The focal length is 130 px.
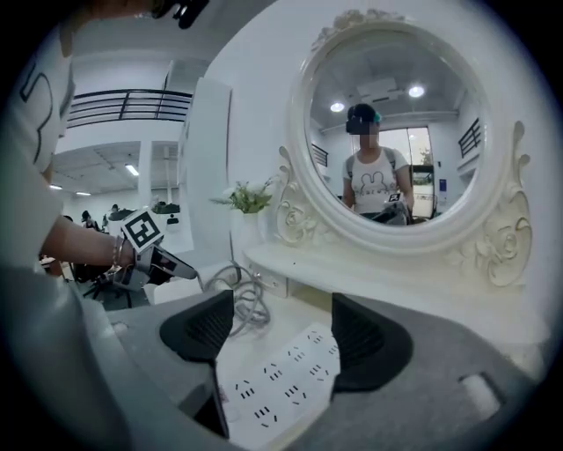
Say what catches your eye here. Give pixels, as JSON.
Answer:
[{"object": "white power strip", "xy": [273, 380]}]

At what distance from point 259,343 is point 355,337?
217 mm

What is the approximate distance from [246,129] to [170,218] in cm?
164.8

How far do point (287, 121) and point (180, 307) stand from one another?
1.605 ft

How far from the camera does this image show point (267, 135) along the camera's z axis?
0.47 meters

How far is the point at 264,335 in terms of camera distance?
0.21 metres

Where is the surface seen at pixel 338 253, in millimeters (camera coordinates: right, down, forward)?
(138, 69, 314)

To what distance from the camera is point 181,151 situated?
3.403 feet

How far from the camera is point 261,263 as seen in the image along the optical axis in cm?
33.4

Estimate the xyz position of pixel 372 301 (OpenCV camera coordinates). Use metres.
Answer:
(0.053, 0.046, 0.064)

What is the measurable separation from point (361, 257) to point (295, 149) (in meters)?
0.34

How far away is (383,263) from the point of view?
0.780 ft

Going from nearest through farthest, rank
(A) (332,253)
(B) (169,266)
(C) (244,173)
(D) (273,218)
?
1. (B) (169,266)
2. (A) (332,253)
3. (D) (273,218)
4. (C) (244,173)

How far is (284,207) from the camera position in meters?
0.42

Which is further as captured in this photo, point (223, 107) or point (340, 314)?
point (223, 107)

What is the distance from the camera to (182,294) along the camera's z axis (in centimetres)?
30.1

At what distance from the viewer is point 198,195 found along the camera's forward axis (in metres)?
0.69

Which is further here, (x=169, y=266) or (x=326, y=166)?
(x=326, y=166)
